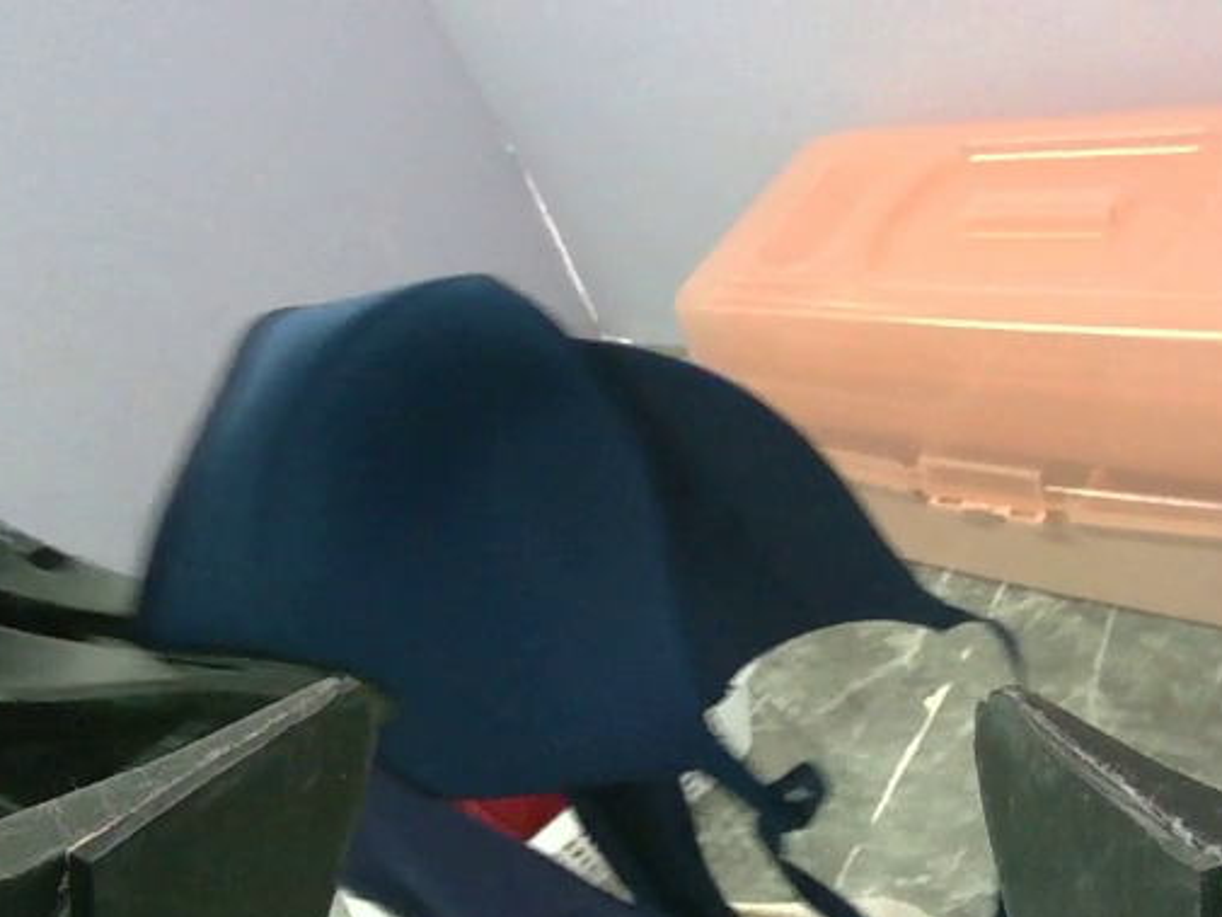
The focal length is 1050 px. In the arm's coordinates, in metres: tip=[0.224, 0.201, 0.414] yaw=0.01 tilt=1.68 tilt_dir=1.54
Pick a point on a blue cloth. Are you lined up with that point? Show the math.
Blue cloth: pixel (499, 518)
Going straight down, the gripper lands: below the image
Error right in the image: about -0.058 m
Error up in the image: about 0.095 m
Image right, in the arm's axes = (cos(yaw), sin(yaw)) = (cos(0.01), sin(0.01)) = (1.000, 0.010)
Image up, in the arm's axes = (-sin(yaw), cos(yaw)) = (-0.010, 1.000)
Move = error right * image right + error up * image up = -0.058 * (1.000, 0.010) + 0.095 * (-0.010, 1.000) = (-0.059, 0.094) m
Target = tip + move = (0.224, 0.201) + (-0.059, 0.094) = (0.165, 0.295) m
Distance to move = sqrt((-0.059)^2 + 0.094^2) = 0.111 m
Lined up (within 0.02 m)? 0.111 >= 0.02, so no
